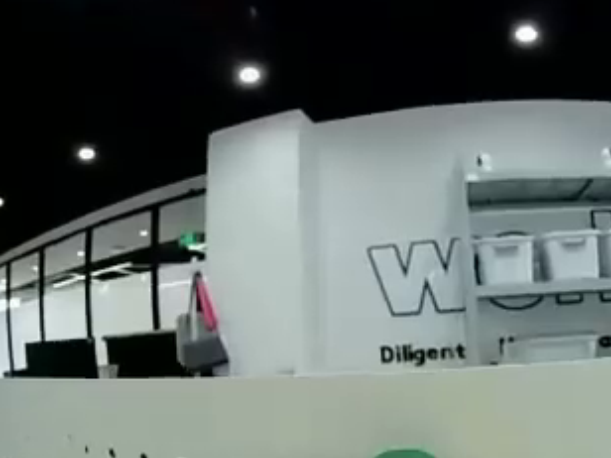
Q: I'd like the distance from the camera to the spot at (415, 349). (in meters) Answer in JSON.
A: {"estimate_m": 2.39}
Q: How far off is the spot at (320, 453) from the spot at (532, 449)? (in meters) Answer in JSON.
A: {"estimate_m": 0.08}
Q: hey which is further back, the spot at (532, 449) or the spot at (371, 117)
Answer in JSON.
A: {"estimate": "spot at (371, 117)"}
